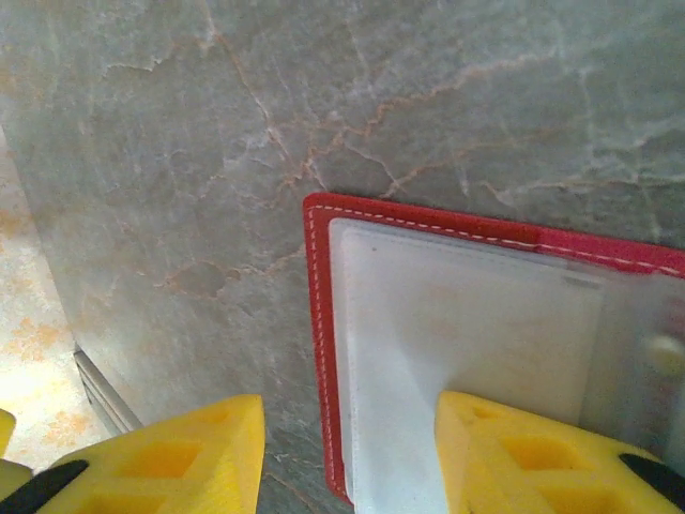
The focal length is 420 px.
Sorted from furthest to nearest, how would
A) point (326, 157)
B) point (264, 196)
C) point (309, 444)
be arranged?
point (309, 444) → point (264, 196) → point (326, 157)

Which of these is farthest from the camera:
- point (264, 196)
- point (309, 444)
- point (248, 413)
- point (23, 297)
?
point (23, 297)

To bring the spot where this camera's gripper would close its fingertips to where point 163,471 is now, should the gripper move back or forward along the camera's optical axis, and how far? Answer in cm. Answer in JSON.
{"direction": "back", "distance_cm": 2.0}

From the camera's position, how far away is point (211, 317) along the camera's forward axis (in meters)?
0.19

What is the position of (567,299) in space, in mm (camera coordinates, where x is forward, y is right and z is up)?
(72, 38, -8)

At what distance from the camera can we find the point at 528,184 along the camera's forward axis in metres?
0.07

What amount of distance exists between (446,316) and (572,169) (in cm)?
3.8

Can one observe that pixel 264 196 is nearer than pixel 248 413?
No

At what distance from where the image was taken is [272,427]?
17.7cm

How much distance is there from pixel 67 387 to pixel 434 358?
0.60 meters

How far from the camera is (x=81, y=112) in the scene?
22.6cm

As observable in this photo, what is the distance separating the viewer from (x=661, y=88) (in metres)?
0.06

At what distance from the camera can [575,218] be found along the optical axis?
0.07 metres

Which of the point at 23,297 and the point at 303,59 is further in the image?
the point at 23,297

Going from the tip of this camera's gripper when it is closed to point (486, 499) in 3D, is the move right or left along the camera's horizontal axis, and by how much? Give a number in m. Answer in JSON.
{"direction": "right", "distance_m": 0.021}

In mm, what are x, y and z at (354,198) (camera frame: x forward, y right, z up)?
(101, 2, 13)

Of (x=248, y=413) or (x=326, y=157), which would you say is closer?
(x=248, y=413)

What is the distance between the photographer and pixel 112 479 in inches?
2.37

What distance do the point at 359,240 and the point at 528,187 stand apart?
0.135 ft

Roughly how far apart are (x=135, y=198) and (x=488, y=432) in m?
0.20

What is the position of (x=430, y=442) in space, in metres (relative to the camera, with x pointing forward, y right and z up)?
(0.105, 0.021, -0.048)

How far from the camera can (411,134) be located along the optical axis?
0.09 m

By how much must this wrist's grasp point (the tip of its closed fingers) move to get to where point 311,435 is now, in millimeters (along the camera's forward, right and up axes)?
(62, -13, -33)

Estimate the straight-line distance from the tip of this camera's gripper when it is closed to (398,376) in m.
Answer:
0.02

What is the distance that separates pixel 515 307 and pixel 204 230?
12.5cm

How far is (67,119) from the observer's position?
246mm
